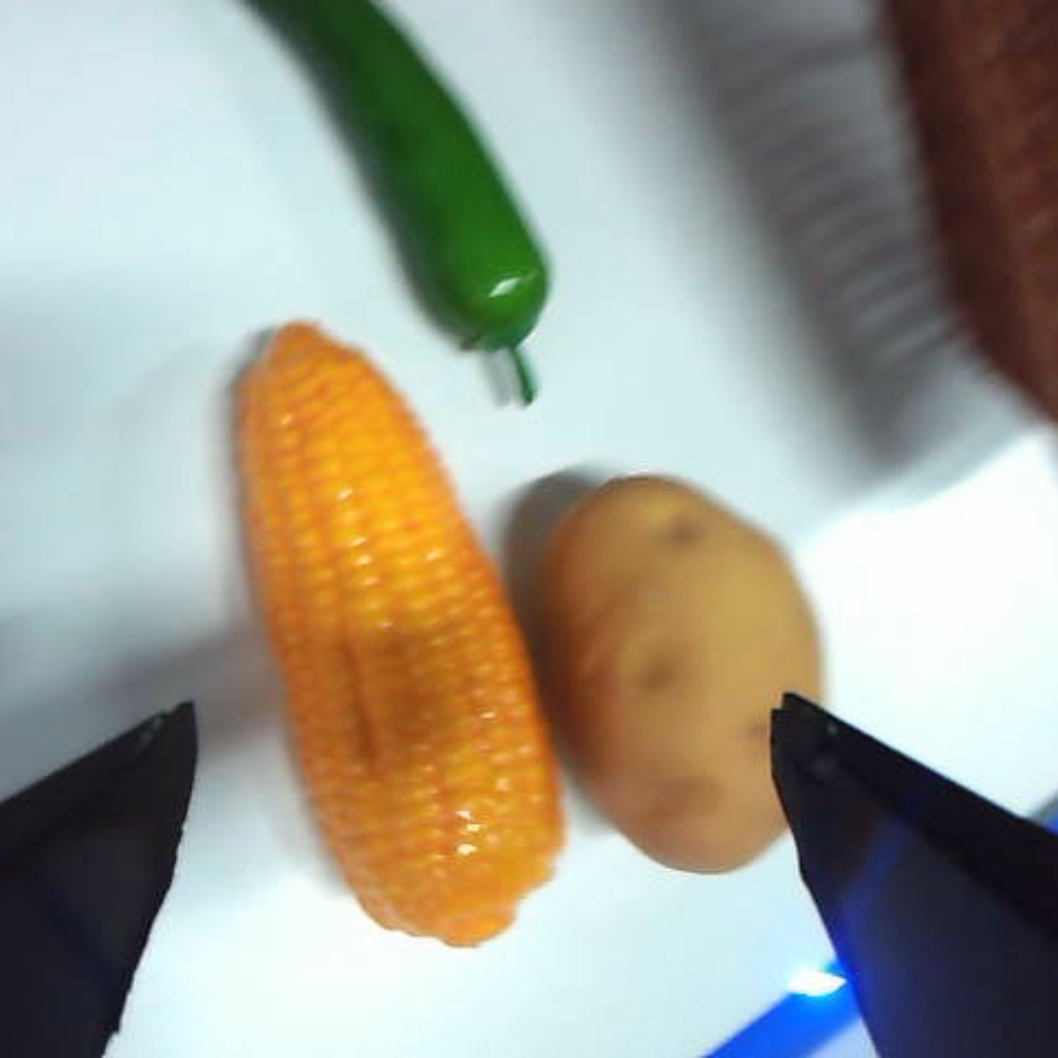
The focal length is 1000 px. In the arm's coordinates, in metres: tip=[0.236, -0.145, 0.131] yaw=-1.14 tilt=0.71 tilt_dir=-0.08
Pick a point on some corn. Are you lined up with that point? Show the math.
Corn: at (400, 651)
Where the gripper would land if it went straight down: (354, 749)
Offset right in the image ≈ 0.007 m
Offset up in the image ≈ 0.019 m
Image right, in the arm's axes = (cos(yaw), sin(yaw)) = (cos(-1.14), sin(-1.14)) = (0.418, -0.909)
Image up, in the arm's axes = (-sin(yaw), cos(yaw)) = (0.909, 0.418)
Move = offset right × image right + offset up × image up = 0.007 × (0.418, -0.909) + 0.019 × (0.909, 0.418) = (0.020, 0.002) m
Goal = tip + move = (0.236, -0.145) + (0.020, 0.002) = (0.256, -0.143) m
Length of the move = √(0.020² + 0.002²) = 0.02010 m
Lined up (within 0.02 m)? 0.02010 ≥ 0.02, so no
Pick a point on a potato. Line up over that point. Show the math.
Potato: at (679, 633)
Where the gripper would land if it went straight down: (354, 749)
Offset right in the image ≈ 0.067 m
Offset up in the image ≈ 0.024 m
Image right, in the arm's axes = (cos(yaw), sin(yaw)) = (cos(-1.14), sin(-1.14)) = (0.418, -0.909)
Image up, in the arm's axes = (-sin(yaw), cos(yaw)) = (0.909, 0.418)
Move = offset right × image right + offset up × image up = 0.067 × (0.418, -0.909) + 0.024 × (0.909, 0.418) = (0.050, -0.051) m
Goal = tip + move = (0.236, -0.145) + (0.050, -0.051) = (0.286, -0.196) m
Length of the move = √(0.050² + (-0.051)²) = 0.071 m
Lined up to begin with (within 0.02 m)? 0.071 ≥ 0.02, so no
